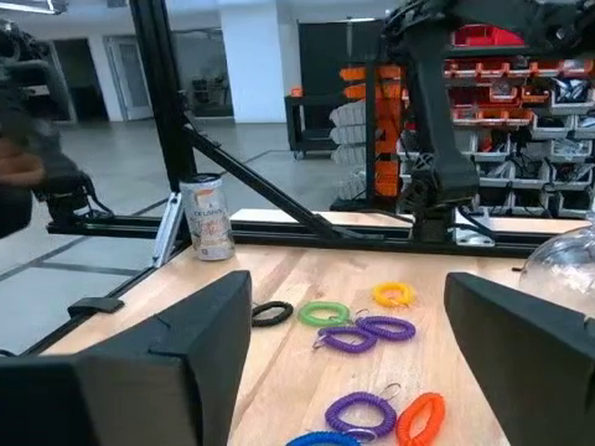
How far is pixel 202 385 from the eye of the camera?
0.07m

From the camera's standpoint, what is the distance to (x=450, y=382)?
0.41 metres

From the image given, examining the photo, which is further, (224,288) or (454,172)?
(454,172)

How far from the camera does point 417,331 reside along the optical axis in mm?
483

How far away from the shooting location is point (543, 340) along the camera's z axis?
0.08m

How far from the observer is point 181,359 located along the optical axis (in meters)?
0.06

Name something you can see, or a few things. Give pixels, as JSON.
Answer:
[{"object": "can", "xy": [210, 217]}]

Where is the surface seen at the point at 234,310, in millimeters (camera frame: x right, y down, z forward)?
(-13, 18, 90)

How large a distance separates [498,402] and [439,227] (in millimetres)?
571

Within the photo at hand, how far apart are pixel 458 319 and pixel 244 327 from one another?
5.3 centimetres

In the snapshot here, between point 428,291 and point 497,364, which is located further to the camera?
point 428,291

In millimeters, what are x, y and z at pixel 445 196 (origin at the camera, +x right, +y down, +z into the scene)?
(196, -35, 570)

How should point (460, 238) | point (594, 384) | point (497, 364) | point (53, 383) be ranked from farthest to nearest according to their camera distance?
point (460, 238), point (497, 364), point (594, 384), point (53, 383)

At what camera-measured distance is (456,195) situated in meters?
0.57

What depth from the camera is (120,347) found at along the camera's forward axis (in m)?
0.07

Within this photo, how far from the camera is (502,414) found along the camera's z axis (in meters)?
0.09

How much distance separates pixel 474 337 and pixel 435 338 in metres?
0.40

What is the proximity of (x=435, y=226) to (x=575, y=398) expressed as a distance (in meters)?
0.59
